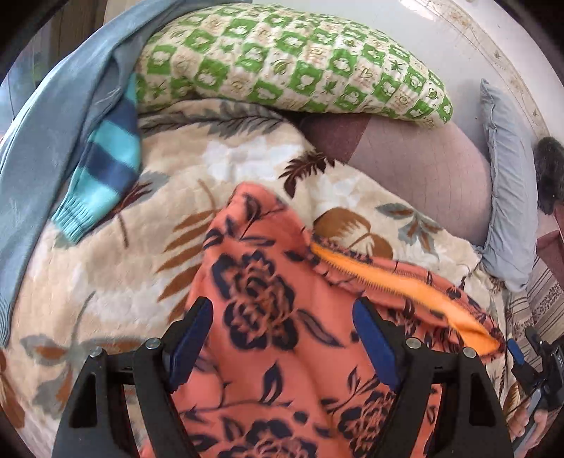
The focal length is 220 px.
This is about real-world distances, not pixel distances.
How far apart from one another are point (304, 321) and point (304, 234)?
0.08 m

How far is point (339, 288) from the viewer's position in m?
0.19

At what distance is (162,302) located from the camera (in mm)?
162

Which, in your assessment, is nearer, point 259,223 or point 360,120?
point 259,223

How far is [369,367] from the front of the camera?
0.541ft

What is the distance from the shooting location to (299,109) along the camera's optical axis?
279 millimetres

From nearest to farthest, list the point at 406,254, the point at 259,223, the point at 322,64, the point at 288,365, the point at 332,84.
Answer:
the point at 288,365
the point at 259,223
the point at 322,64
the point at 332,84
the point at 406,254

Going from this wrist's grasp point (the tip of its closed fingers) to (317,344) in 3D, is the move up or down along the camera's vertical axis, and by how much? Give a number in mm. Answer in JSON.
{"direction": "down", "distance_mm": 49}

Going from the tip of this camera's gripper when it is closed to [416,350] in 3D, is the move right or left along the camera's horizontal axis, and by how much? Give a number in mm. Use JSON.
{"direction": "right", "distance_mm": 53}

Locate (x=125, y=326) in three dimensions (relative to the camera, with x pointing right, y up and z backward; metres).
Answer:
(-0.133, -0.072, -0.138)

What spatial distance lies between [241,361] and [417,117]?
0.41 metres

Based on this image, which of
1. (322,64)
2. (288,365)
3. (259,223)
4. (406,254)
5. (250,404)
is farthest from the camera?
(406,254)

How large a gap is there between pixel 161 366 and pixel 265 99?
0.31 m

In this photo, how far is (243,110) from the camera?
262mm

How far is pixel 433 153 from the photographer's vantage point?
332 mm

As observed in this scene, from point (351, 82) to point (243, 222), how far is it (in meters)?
0.25

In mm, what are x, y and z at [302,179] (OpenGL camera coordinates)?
(26, 79, -265)

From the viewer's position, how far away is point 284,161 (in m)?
0.27

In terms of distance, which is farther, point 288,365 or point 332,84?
point 332,84

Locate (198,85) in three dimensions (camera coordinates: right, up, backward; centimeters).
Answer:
(-10.8, 20.7, -21.3)

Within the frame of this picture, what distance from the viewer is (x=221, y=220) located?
17.1 centimetres

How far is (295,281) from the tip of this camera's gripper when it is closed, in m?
0.04

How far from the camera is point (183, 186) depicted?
0.22 meters

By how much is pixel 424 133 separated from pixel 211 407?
19.95 inches

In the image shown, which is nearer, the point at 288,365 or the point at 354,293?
the point at 288,365

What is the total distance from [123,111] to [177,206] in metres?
0.16

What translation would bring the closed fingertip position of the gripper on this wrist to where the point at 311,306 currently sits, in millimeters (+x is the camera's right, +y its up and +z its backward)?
(25, -19, -42)
